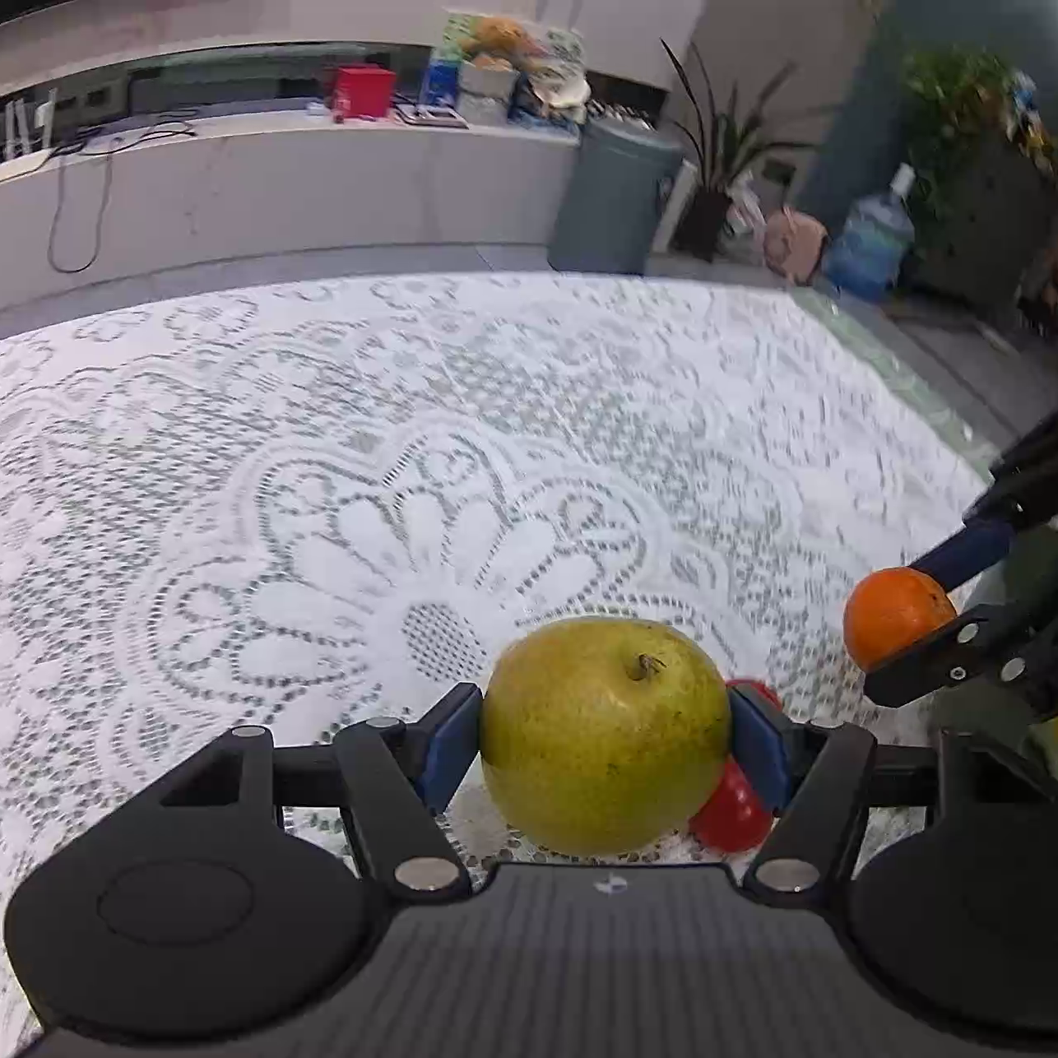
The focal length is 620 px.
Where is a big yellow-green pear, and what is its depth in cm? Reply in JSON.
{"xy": [604, 718], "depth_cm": 11.7}
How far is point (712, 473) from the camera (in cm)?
32.6
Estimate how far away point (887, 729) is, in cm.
24.4
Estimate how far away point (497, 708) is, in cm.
12.8
